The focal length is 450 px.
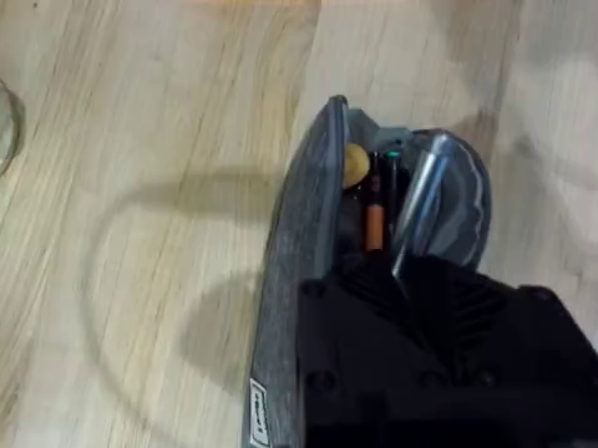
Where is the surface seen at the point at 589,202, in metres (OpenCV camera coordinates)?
(0.198, -0.015, 0.314)

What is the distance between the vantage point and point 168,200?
0.996 feet

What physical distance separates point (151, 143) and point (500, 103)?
0.24m

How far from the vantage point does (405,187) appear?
0.904 feet

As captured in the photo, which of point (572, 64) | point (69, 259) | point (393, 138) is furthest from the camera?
point (572, 64)

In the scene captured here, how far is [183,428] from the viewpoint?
0.963 feet

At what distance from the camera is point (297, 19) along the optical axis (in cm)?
31.5

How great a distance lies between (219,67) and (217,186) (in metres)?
0.08

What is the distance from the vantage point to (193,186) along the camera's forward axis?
0.30 m

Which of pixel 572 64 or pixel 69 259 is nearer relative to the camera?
pixel 69 259

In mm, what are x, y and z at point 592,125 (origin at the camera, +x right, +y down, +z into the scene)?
(202, -68, 318)

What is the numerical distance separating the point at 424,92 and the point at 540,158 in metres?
0.09

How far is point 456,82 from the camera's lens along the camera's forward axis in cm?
31.6

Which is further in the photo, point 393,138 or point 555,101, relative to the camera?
point 555,101

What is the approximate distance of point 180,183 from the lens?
0.999 ft

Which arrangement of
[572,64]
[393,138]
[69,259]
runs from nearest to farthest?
[393,138], [69,259], [572,64]

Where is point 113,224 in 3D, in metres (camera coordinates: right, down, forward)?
(-0.124, 0.000, 0.301)

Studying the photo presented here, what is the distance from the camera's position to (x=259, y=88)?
0.31 m

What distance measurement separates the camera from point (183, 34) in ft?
1.02

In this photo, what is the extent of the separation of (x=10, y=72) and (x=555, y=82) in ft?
1.23

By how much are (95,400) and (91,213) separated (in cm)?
12.3

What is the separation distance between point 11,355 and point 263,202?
19.4 cm

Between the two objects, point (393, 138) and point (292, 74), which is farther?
point (292, 74)
